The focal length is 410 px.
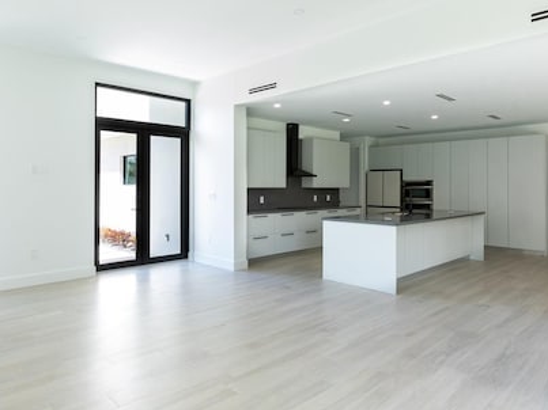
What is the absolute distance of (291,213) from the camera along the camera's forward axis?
25.7ft

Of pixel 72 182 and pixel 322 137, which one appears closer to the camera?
pixel 72 182

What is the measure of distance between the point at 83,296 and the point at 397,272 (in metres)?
3.76

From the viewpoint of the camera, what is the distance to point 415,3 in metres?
3.82

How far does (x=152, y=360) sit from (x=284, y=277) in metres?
3.01

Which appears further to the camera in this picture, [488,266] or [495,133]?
[495,133]

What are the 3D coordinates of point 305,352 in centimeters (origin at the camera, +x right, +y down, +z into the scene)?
(23, 114, 327)

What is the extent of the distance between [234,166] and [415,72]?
2.97 metres

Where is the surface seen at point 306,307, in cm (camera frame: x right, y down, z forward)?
(34, 108, 444)

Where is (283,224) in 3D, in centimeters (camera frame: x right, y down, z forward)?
(16, 35, 771)

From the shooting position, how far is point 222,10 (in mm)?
3898

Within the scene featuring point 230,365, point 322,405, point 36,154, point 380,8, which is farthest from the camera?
point 36,154

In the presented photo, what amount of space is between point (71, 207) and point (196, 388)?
3.82 m

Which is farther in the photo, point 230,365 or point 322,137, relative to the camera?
point 322,137

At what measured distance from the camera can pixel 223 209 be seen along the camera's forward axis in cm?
647

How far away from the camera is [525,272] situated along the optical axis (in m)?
6.45

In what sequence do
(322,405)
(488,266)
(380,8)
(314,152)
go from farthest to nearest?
(314,152) → (488,266) → (380,8) → (322,405)

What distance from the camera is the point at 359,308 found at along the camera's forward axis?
442 centimetres

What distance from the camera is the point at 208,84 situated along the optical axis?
261 inches

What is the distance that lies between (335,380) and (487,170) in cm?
741

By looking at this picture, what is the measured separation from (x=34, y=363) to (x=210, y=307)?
1.79 meters

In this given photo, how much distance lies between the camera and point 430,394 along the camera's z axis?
2.67m

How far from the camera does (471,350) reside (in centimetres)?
338
